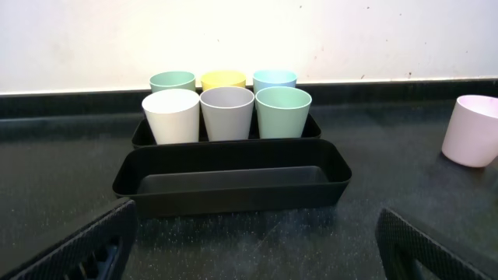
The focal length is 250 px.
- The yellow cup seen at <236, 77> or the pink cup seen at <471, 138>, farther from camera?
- the yellow cup
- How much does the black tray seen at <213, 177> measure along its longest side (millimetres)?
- 275 millimeters
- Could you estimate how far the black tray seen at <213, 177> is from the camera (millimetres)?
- 349 millimeters
